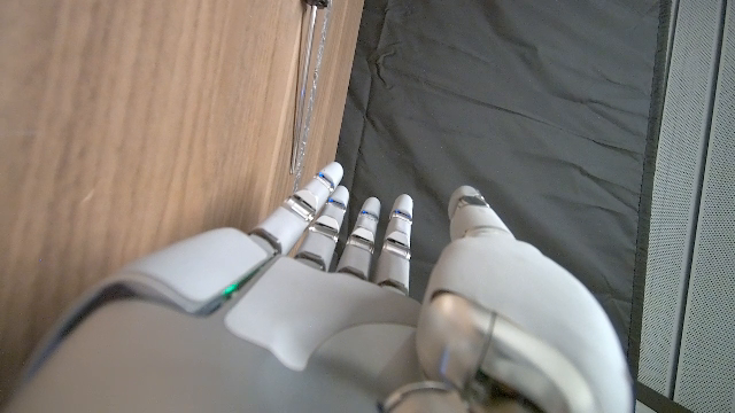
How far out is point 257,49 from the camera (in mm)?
170

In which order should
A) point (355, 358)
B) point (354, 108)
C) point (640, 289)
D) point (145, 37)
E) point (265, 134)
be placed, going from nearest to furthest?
point (355, 358), point (145, 37), point (265, 134), point (354, 108), point (640, 289)

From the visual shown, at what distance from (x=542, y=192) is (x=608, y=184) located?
187 millimetres

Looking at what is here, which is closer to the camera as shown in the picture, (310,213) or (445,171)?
(310,213)

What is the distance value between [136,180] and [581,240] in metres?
0.816

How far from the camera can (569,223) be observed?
63.3 cm

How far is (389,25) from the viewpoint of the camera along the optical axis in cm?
60.3

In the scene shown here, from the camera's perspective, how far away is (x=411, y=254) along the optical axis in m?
0.585

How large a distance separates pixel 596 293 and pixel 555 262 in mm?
130

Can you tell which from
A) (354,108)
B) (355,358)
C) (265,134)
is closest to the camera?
(355,358)

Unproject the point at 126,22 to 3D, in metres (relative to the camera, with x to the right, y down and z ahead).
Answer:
(-0.083, -0.060, 0.086)

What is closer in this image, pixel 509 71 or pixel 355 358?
pixel 355 358

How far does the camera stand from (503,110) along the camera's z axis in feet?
2.065

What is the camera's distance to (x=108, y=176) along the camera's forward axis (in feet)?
0.294

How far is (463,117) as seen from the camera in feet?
2.016

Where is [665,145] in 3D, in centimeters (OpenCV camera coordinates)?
(140.9, -31.3, 122.9)

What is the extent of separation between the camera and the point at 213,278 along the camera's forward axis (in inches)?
2.50

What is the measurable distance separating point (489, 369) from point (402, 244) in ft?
0.280

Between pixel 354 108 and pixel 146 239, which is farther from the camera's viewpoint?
pixel 354 108

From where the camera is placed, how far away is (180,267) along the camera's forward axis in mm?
61

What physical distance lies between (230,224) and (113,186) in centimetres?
8.7

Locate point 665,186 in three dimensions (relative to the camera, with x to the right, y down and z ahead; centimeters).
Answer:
(138.5, -12.7, 120.8)

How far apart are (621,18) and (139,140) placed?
41.91 inches
